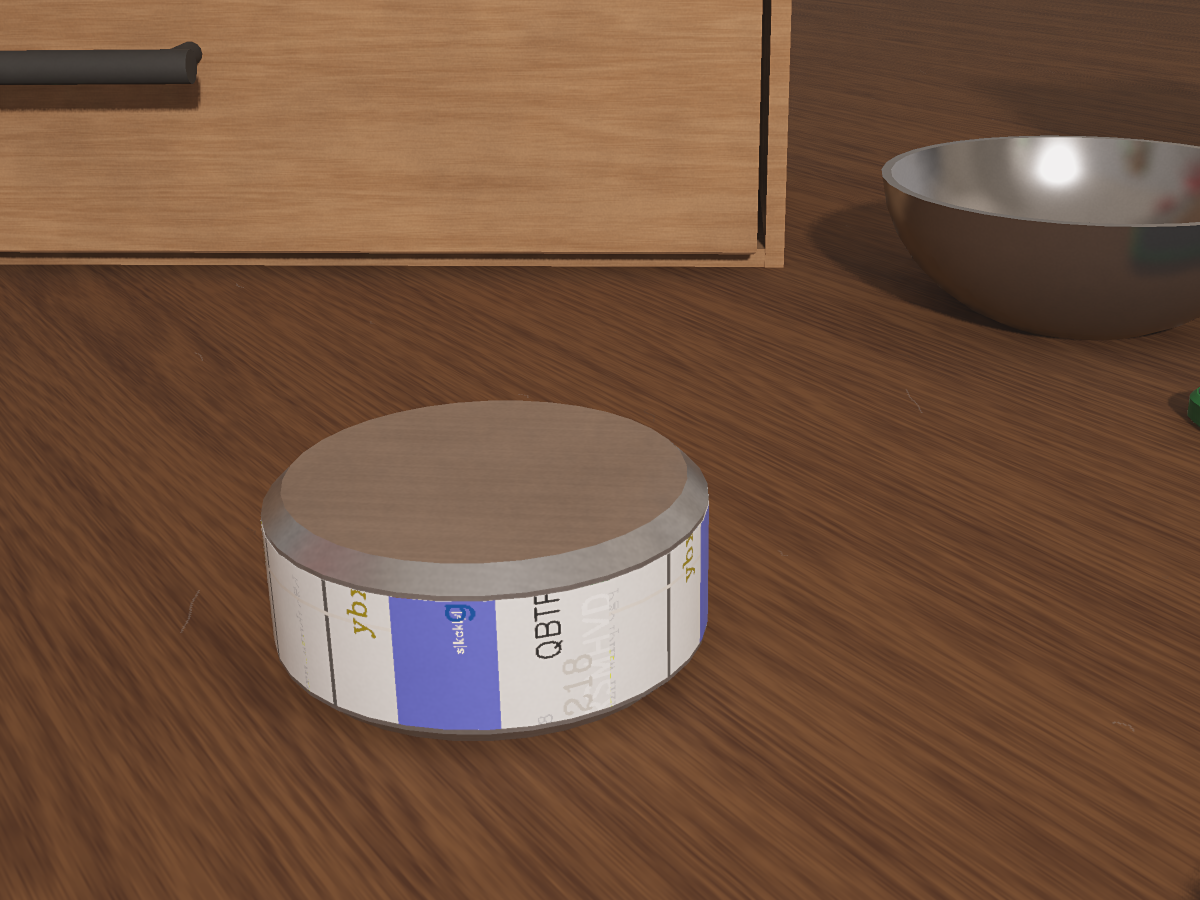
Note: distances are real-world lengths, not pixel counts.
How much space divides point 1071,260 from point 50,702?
0.29m

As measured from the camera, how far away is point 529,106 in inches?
20.34

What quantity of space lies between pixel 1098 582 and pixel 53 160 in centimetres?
39.1

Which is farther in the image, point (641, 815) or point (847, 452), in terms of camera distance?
point (847, 452)

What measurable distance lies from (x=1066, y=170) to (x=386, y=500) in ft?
1.11

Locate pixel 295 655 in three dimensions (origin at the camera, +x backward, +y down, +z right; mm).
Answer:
(-276, 37, -55)

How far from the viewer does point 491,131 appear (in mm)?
521

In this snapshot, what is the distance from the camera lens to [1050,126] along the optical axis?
0.78m

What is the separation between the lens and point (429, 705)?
0.26m

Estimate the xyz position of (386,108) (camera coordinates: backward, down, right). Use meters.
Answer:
(-0.520, -0.117, -0.073)

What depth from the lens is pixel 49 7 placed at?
1.692ft

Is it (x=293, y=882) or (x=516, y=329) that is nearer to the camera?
(x=293, y=882)

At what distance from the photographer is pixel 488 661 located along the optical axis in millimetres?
257

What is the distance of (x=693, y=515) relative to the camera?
0.28 m

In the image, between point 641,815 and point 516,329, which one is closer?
point 641,815

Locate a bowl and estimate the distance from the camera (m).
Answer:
[1054,256], 0.424 m

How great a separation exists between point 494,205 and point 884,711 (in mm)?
302

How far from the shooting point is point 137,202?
0.54 m
